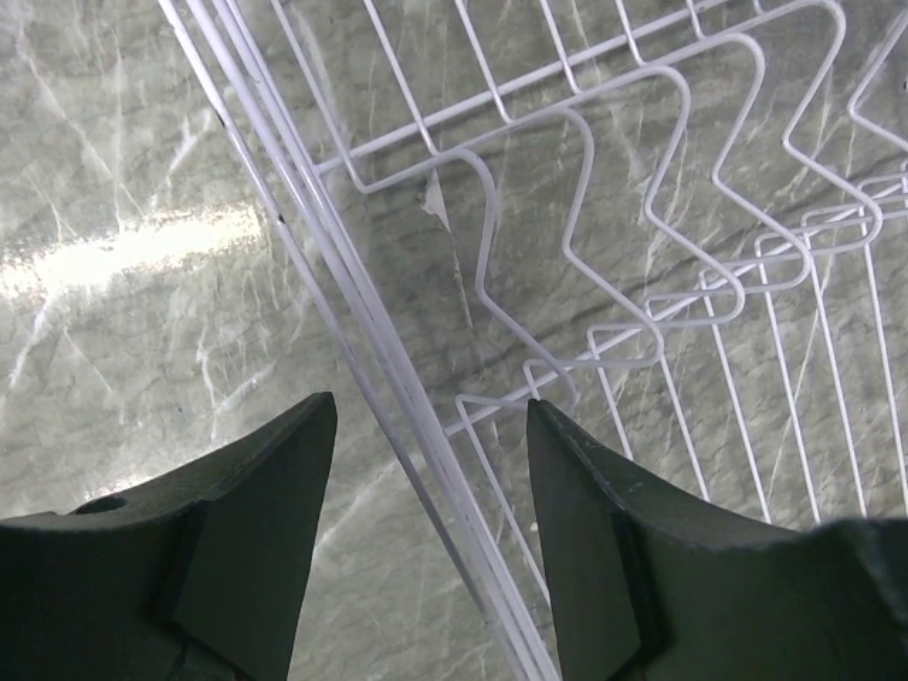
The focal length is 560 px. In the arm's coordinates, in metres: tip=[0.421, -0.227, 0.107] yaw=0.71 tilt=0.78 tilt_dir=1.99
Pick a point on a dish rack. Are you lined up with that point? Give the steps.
Dish rack: pixel (786, 256)
Spot straight below the gripper: (381, 356)
Offset right in the picture ≈ 0.206 m
Offset up in the picture ≈ 0.046 m
Picture right, in the arm's axes = (cos(yaw), sin(yaw)) = (cos(0.71), sin(0.71)) = (0.758, 0.652)
Picture up, in the arm's axes = (-sin(yaw), cos(yaw)) = (-0.652, 0.758)
Move = offset right × picture right + offset up × picture up = 0.206 × (0.758, 0.652) + 0.046 × (-0.652, 0.758) = (0.126, 0.169) m
Target = tip + move = (0.421, -0.227) + (0.126, 0.169) = (0.547, -0.058) m
Distance to move = √(0.126² + 0.169²) = 0.211 m
Lined up (within 0.02 m)? 0.211 ≥ 0.02, so no
